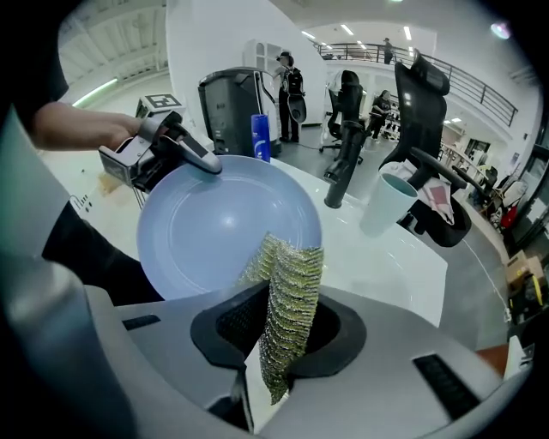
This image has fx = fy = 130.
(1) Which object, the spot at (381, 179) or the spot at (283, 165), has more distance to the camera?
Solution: The more distant is the spot at (283, 165).
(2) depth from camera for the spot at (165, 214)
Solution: Approximately 158 mm.
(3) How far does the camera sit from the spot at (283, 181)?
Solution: 228 mm from the camera.
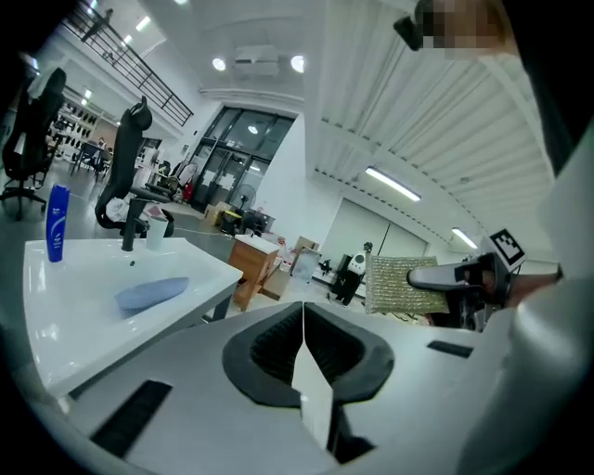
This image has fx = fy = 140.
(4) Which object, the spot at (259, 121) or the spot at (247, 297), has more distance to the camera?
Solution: The more distant is the spot at (259, 121).
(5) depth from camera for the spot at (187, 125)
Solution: Approximately 3623 mm.
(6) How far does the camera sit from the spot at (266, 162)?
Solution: 4094 mm from the camera.
